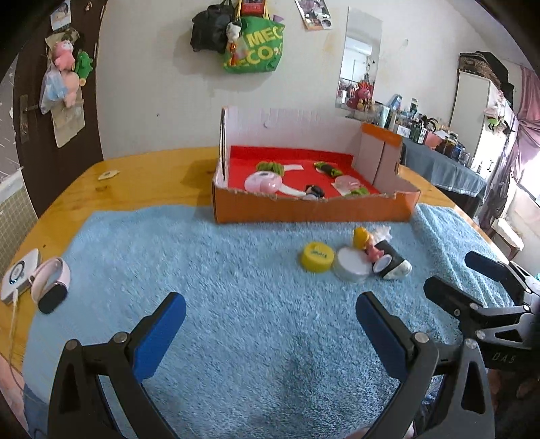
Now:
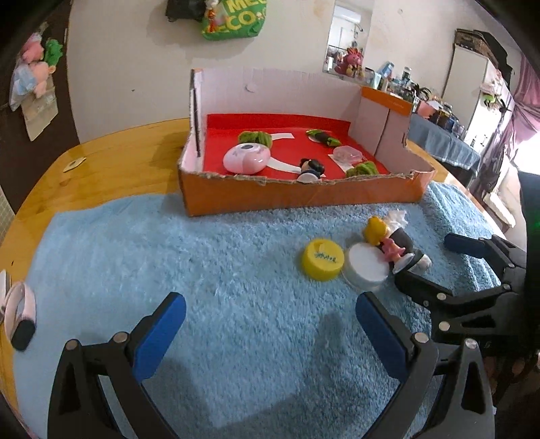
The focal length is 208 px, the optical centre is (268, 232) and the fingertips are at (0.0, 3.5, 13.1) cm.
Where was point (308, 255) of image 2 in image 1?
[306, 251]
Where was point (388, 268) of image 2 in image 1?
[371, 267]
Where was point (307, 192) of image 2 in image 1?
[308, 208]
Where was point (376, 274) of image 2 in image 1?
[359, 270]
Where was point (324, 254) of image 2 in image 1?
[318, 252]
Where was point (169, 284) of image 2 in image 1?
[199, 267]
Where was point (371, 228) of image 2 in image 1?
[357, 236]
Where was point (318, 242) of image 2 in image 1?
[314, 244]
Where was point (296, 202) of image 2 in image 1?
[300, 217]
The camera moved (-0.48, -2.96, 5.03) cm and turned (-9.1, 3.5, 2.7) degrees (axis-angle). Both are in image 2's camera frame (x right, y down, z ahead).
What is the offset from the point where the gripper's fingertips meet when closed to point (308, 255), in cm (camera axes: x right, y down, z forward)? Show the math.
Same point in image 1: (306, 251)
Lens distortion: small
Corrected for the turn = (306, 251) rotated by (9.1, -3.5, -2.7) degrees = (293, 216)
Disparity in y = 216 − 255 = -39 px
Pixels from centre = 216 − 232 = -16 px
Depth = (focal length × move down − pixels from centre × move ahead) / disparity = (208 × (-2.96) − (-16) × 5.03) / (-39) = (-615.68 − (-80.48)) / (-39) = -535.2 / (-39) = 13.7 cm
Right of the camera = (x − centre x) × depth / focal length = (308 − 268) × 13.7 / 208 = 2.6 cm
Down from the camera = (y − centre y) × depth / focal length = (255 − 232) × 13.7 / 208 = 1.5 cm
Offset = (right, down, depth) − fingertips = (2.6, 1.5, 13.7) − (0.0, 3.5, 13.1) = (2.6, -2.0, 0.6) cm
Is that point where the fingertips would close? maybe
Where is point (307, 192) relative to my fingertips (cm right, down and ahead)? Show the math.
Same point in image 1: (308, 208)
Lens distortion: small
Corrected for the turn = (308, 208) rotated by (9.1, -3.5, -2.7) degrees = (294, 172)
Disparity in y = 172 − 192 = -20 px
Pixels from centre = 172 − 232 = -60 px
Depth = (focal length × move down − pixels from centre × move ahead) / disparity = (208 × (-2.96) − (-60) × 5.03) / (-20) = (-615.68 − (-301.8)) / (-20) = -313.88 / (-20) = 15.7 cm
Right of the camera = (x − centre x) × depth / focal length = (307 − 268) × 15.7 / 208 = 2.9 cm
Down from the camera = (y − centre y) × depth / focal length = (192 − 232) × 15.7 / 208 = -3.0 cm
Offset = (right, down, depth) − fingertips = (2.9, -3.0, 15.7) − (0.0, 3.5, 13.1) = (2.9, -6.5, 2.6) cm
Is that point where the fingertips would close? no
